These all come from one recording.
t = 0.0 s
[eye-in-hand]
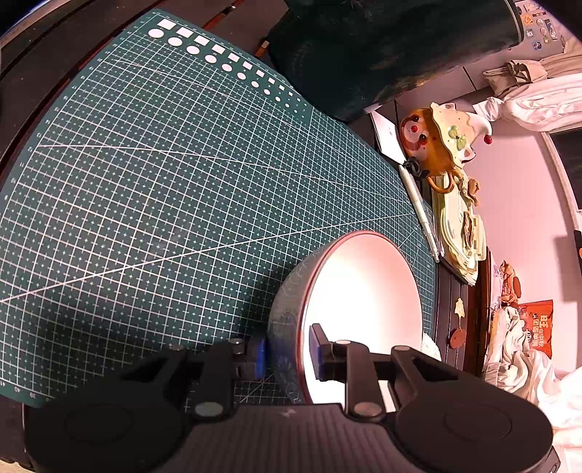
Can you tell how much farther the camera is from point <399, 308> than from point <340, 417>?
149 millimeters
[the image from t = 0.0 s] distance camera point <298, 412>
62 millimeters
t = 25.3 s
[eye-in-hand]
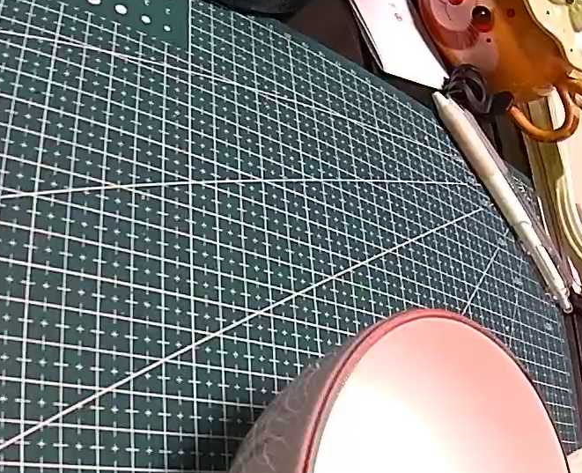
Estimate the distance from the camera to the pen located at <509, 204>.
295 millimeters
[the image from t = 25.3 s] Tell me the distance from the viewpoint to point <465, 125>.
292 millimeters
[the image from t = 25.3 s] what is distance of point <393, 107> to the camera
262 millimeters
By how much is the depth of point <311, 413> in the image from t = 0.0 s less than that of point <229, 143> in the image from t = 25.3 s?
123 millimeters
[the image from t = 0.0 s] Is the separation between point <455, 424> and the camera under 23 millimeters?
no
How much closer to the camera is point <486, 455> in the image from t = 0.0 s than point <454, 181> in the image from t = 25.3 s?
234 millimeters
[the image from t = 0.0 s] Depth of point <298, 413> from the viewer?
61 millimeters
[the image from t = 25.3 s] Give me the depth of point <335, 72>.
243 millimeters
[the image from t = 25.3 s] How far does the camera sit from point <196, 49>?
193 millimeters
